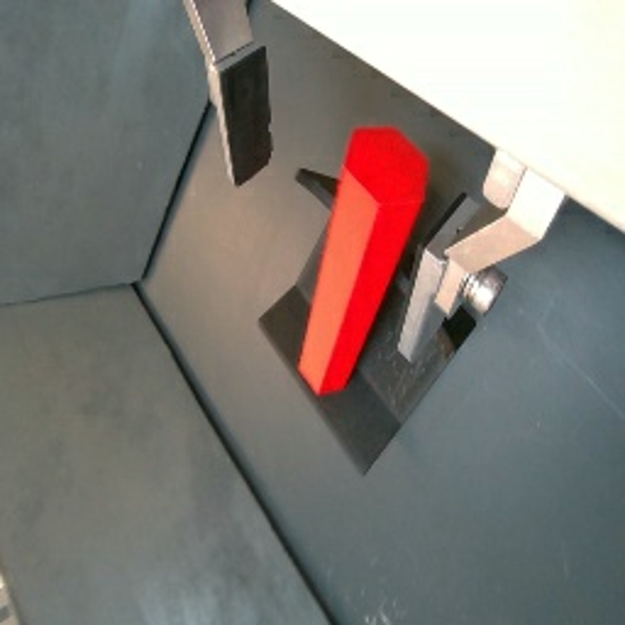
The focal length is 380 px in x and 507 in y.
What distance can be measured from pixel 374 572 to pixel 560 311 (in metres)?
0.205

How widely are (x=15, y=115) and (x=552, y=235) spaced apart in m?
0.441

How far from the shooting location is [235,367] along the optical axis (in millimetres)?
370

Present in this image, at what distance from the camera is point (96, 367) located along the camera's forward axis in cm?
40.2

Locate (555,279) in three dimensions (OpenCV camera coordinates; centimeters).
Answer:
(15.1, -1.5, 22.9)

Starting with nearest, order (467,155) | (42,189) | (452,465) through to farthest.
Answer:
1. (467,155)
2. (452,465)
3. (42,189)

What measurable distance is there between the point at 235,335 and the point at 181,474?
11.3cm

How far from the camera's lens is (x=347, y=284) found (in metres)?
0.197

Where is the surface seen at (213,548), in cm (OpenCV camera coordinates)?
(-8.4, 16.1, 34.5)

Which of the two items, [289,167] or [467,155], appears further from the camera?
[289,167]

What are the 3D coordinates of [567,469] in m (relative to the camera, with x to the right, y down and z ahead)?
(0.163, 0.073, 0.234)

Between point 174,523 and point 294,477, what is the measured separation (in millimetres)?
117

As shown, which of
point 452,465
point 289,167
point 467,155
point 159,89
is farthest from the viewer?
point 159,89

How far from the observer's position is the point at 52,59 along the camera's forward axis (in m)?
0.327

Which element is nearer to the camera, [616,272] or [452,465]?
[616,272]

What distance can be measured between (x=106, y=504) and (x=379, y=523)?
0.831 feet

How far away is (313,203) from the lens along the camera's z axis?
0.310 m

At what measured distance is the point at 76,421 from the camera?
383 millimetres

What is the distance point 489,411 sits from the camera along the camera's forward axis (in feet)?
0.836

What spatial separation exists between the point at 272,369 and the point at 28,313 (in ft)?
0.966

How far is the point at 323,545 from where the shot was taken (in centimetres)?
33.6

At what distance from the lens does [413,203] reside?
161 mm

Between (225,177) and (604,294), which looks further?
(225,177)
